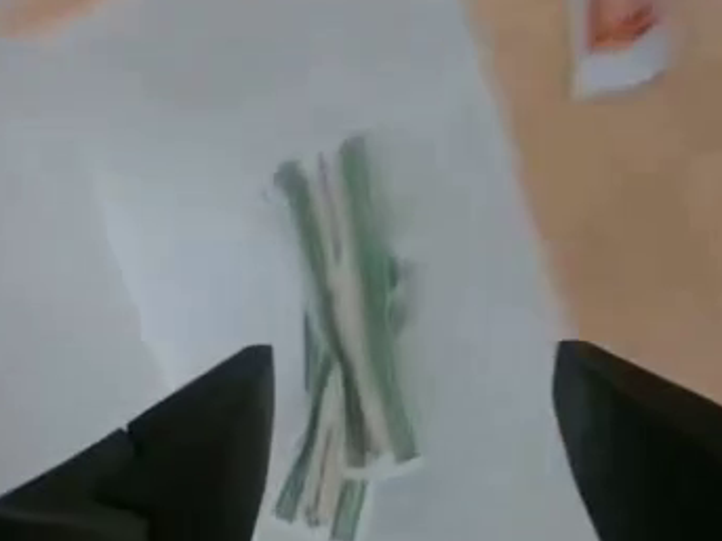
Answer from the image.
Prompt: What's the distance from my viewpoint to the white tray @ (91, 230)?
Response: 21.4 cm.

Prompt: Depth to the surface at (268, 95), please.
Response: 19.5 cm.

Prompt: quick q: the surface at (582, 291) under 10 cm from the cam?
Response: No.

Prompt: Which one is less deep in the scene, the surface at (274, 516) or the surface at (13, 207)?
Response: The surface at (13, 207).

